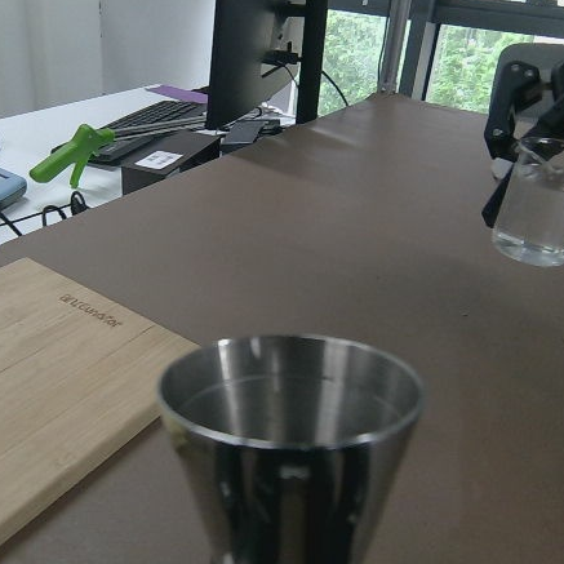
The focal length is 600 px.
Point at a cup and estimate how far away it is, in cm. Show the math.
Location: (291, 427)
Endpoints: (174, 449), (404, 449)
Size in pixels = 404 - 174 = 230 px
Real size ≈ 6.2 cm
Depth = focal length × real size / size in pixels = 600 × 6.2 / 230 = 16.2 cm
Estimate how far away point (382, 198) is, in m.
0.82
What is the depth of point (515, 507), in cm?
37.8
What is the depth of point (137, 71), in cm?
249.5
